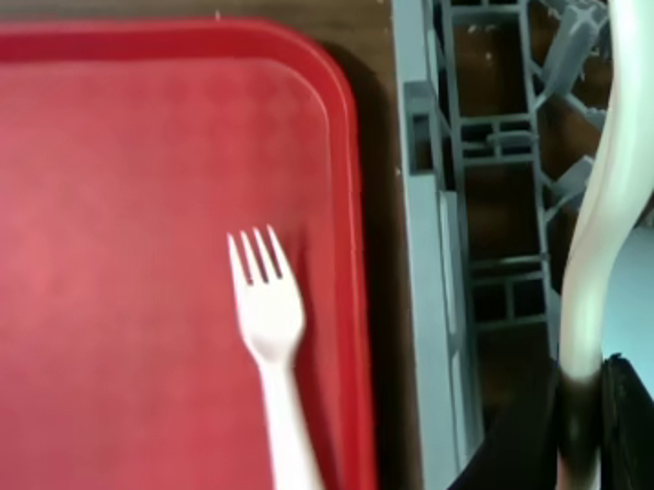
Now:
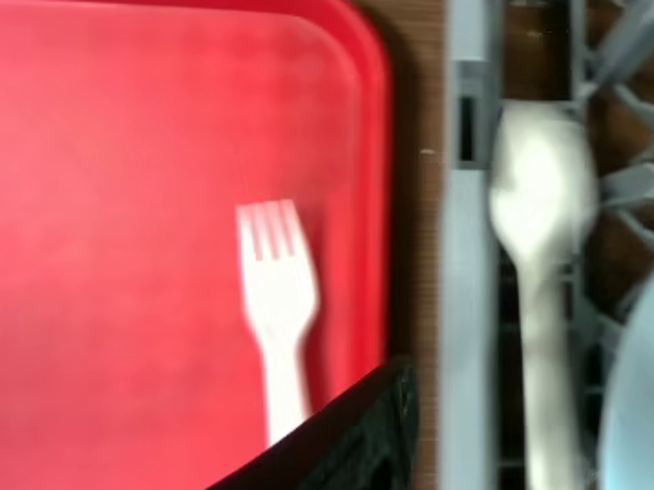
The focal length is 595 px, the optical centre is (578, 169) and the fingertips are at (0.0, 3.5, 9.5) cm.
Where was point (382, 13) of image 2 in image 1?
[350, 50]
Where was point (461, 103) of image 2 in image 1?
[412, 120]
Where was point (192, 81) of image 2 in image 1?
[176, 127]
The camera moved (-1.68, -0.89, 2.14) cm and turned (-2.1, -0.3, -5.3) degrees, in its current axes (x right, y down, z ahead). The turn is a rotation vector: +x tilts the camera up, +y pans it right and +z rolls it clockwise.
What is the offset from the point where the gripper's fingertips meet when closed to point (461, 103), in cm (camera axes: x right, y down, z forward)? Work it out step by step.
Same point in image 1: (412, 120)
Lens distortion: small
With the camera's turn undone = (412, 120) rotated by (2.1, 0.3, 5.3) degrees = (421, 83)
Shift in x = 421 - 461 = -40 px
Pixels from centre = 421 - 578 = -157 px
Depth = (focal length · move right - pixels from centre · move ahead) / shift = (595 · (-1.68) - (-157) · 2.14) / (-40) = (-999.6 - (-335.98)) / (-40) = -663.62 / (-40) = 16.6 cm
Right of the camera = (x - centre x) · depth / focal length = (461 - 578) · 16.6 / 595 = -3.3 cm
Down from the camera = (y - centre y) · depth / focal length = (103 - 169) · 16.6 / 595 = -1.8 cm
Offset = (right, down, depth) - fingertips = (-3.3, -1.8, 16.6) - (0.0, 3.5, 9.5) = (-3.3, -5.3, 7.1) cm
Between the fingers? no
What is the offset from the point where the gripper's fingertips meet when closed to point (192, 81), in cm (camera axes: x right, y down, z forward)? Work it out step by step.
Same point in image 1: (176, 127)
Lens distortion: small
With the camera's turn undone = (176, 127) rotated by (2.1, 0.3, 5.3) degrees = (185, 68)
Shift in y = 68 - 81 = -13 px
Pixels from centre = 68 - 169 = -101 px
Depth = (focal length · move down - pixels from centre · move ahead) / shift = (595 · (-0.89) - (-101) · 2.14) / (-13) = (-529.55 - (-216.14)) / (-13) = -313.41 / (-13) = 24.1 cm
Right of the camera ≈ -15.8 cm
Down from the camera ≈ -3.6 cm
Offset = (right, down, depth) - fingertips = (-15.8, -3.6, 24.1) - (0.0, 3.5, 9.5) = (-15.8, -7.1, 14.6) cm
Between the fingers? no
